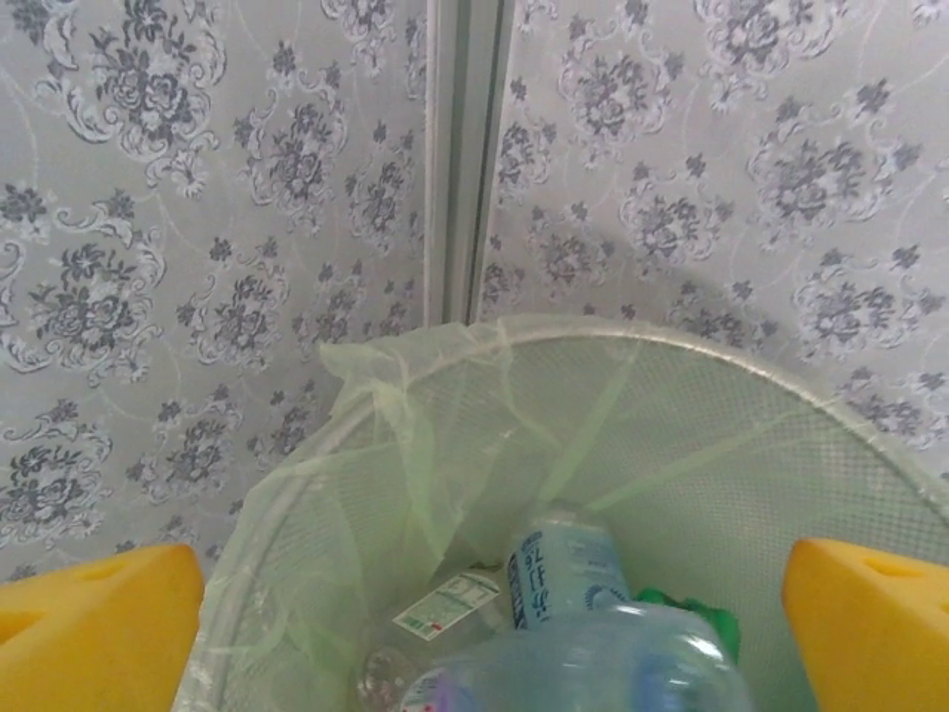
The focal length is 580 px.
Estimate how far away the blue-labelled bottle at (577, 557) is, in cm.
33.5
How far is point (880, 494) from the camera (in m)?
0.224
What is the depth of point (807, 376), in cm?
38.0
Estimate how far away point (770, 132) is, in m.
0.290
